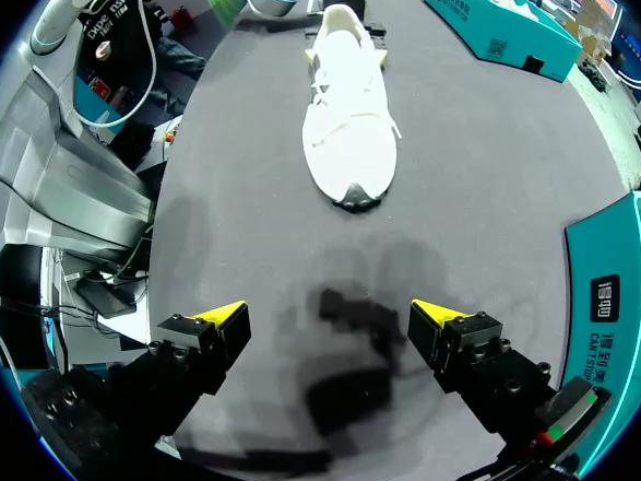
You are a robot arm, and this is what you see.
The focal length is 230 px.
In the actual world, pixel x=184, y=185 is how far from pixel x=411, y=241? The estimated distance from pixel x=411, y=241 to pixel x=184, y=185 is 33.6 centimeters.
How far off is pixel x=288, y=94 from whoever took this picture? Looking through the camera, pixel x=288, y=94 is about 31.4 centimeters away.
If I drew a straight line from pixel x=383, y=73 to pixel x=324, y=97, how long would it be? Between pixel x=383, y=73 and pixel x=324, y=97, the distance is 17.2 centimeters.
